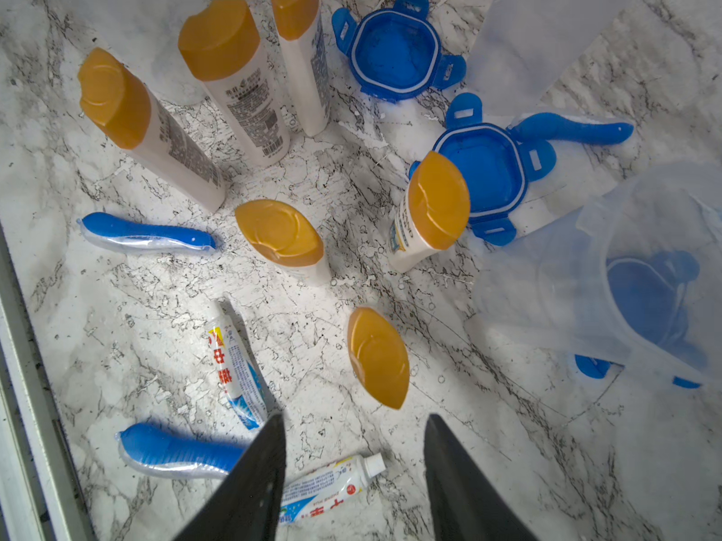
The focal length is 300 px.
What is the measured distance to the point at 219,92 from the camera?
17.3 centimetres

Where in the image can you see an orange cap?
(377, 359)

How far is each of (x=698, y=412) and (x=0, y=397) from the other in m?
0.552

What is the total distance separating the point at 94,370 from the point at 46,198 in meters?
0.146

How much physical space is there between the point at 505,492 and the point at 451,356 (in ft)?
0.328

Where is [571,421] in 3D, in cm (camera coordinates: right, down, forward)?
(16.8, 11.2, 24.7)

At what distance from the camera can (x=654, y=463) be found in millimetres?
245

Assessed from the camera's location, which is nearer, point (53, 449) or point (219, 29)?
point (219, 29)

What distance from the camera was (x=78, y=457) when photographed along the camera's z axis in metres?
0.227

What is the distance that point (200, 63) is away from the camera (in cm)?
15.4

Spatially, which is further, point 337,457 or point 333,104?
point 333,104

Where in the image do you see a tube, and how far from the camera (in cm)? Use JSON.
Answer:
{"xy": [328, 486], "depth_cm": 22.4}

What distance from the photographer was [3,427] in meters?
0.228

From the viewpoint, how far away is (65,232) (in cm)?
25.1

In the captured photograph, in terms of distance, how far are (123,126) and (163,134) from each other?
0.025 m

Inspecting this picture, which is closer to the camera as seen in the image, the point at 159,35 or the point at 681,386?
the point at 681,386

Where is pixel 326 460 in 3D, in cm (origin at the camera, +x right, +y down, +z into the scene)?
(-2.6, 13.5, 23.4)

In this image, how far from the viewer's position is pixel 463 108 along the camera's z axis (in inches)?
10.59

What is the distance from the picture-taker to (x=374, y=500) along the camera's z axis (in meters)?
0.232
